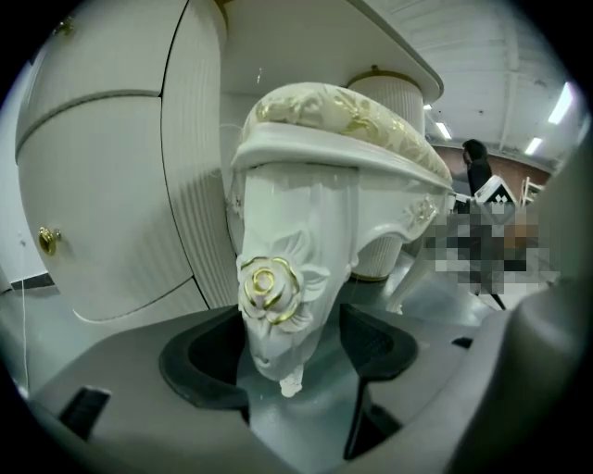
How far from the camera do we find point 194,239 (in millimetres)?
262

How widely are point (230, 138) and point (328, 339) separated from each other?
2.634ft

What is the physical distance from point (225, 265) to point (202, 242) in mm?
98

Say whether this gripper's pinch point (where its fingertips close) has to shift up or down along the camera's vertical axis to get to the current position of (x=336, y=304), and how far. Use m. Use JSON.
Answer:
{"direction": "down", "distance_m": 0.186}

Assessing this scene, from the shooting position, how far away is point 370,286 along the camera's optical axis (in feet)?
1.750

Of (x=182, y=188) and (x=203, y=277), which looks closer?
(x=182, y=188)

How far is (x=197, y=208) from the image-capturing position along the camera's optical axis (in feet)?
0.836

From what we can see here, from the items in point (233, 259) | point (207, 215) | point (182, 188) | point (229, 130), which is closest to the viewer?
point (182, 188)

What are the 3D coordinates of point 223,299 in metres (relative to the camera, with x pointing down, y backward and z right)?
(0.178, -0.353, -0.211)

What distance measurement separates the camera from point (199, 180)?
243 mm

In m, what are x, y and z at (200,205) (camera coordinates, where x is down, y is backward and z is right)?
(-0.067, -0.259, -0.206)

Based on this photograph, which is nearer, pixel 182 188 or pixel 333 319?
pixel 182 188

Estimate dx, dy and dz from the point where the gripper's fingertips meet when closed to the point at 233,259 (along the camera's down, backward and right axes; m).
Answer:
(0.011, -0.265, -0.192)

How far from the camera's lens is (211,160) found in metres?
0.256

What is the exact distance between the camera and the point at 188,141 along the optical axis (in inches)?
7.69

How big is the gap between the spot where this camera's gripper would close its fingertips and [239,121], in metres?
0.683

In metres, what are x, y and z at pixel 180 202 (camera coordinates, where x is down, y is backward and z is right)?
(-0.068, -0.220, -0.227)

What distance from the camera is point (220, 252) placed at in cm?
33.2

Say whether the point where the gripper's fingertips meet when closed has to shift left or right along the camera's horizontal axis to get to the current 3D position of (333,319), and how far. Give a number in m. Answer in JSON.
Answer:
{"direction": "right", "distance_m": 0.106}

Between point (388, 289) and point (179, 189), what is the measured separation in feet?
2.485

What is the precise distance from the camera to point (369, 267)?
522mm

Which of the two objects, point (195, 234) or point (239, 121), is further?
point (239, 121)

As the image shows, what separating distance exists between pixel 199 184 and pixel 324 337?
0.505 m

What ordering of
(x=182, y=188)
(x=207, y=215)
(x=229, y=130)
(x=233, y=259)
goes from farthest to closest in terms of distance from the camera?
(x=229, y=130) → (x=233, y=259) → (x=207, y=215) → (x=182, y=188)

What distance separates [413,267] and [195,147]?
546 mm

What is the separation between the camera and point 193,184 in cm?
23.3

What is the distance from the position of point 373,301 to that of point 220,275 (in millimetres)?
535
